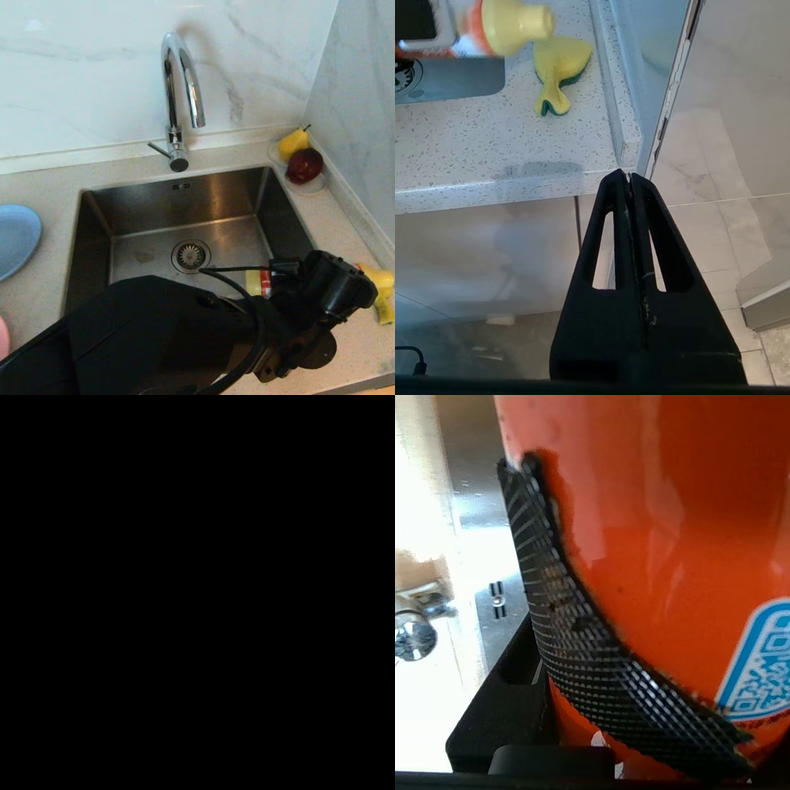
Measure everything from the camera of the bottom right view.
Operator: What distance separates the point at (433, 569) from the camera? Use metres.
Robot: Approximately 0.445 m
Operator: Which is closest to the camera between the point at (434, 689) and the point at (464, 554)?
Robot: The point at (464, 554)
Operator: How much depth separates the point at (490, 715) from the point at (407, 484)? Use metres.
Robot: Approximately 0.337 m
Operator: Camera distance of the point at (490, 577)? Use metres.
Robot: Approximately 0.409 m
